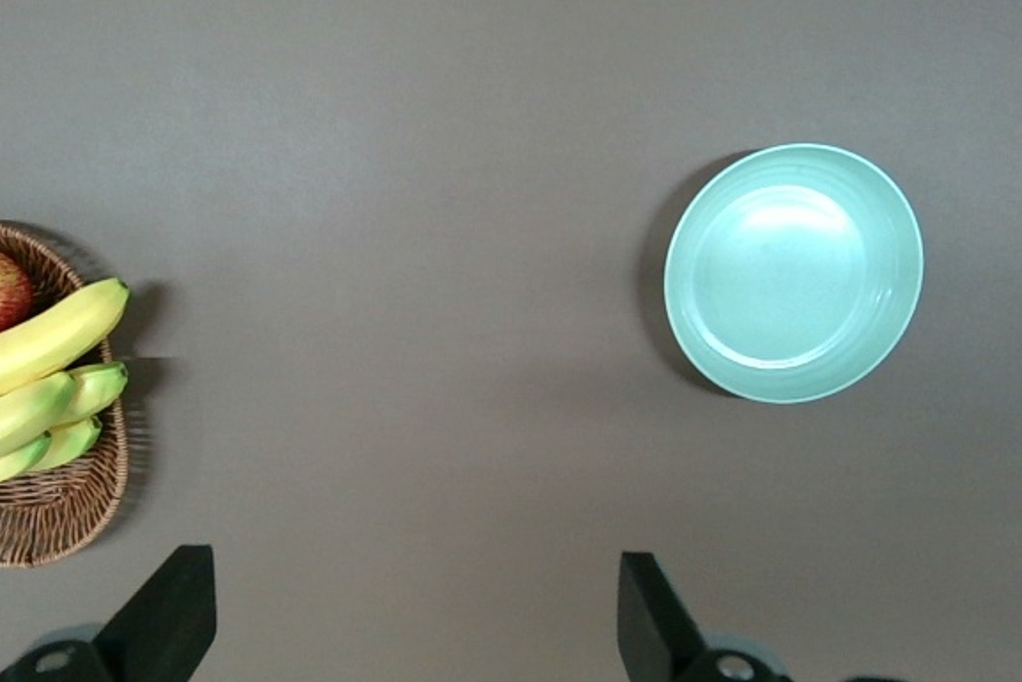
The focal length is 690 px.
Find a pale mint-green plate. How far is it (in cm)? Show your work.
Location: (796, 255)
Opposite edges: (793, 144), (793, 401)
Span in the image = 401 - 144 = 257 px
Actual span: about 19.8 cm
Distance = focal length * actual span / span in the image = 690 * 19.8 / 257 = 53.2 cm
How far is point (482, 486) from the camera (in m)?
0.573
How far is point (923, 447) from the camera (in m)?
0.569
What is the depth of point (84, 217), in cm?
53.1
